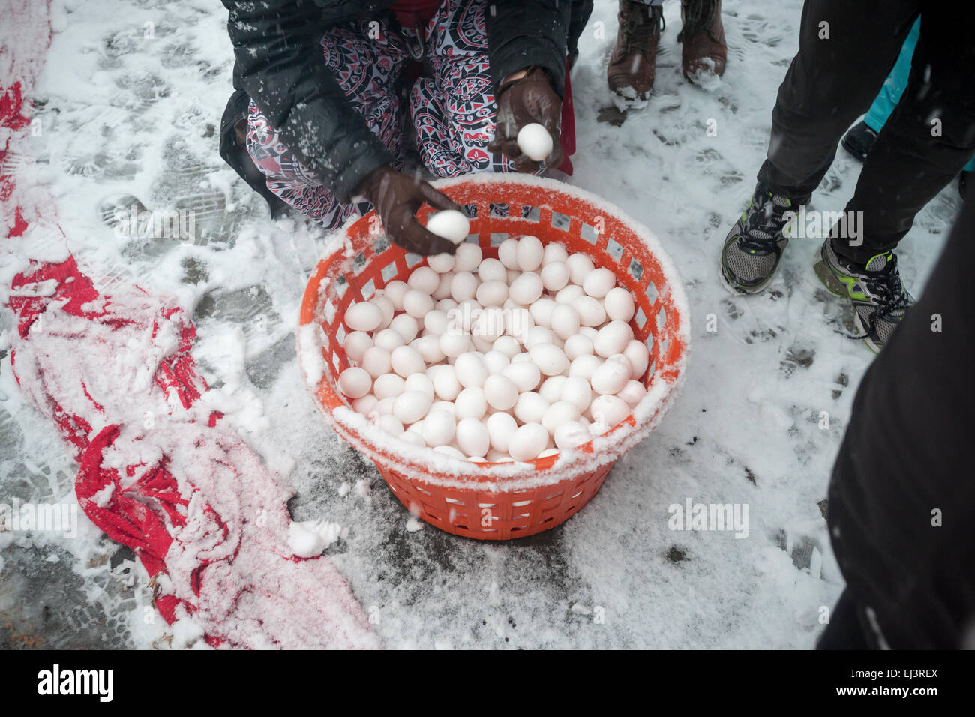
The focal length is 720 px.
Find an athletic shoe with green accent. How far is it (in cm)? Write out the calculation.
Location: (867, 292)
Edges: (825, 241), (896, 327)
Span in pixels = √((896 - 825)² + (327 - 241)²) = 112 px
Real span ≈ 18.5 cm
Depth = focal length × real span / span in pixels = 720 × 18.5 / 112 = 118.9 cm
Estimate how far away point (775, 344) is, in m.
1.210
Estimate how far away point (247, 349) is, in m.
1.228
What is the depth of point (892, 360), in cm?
54.2
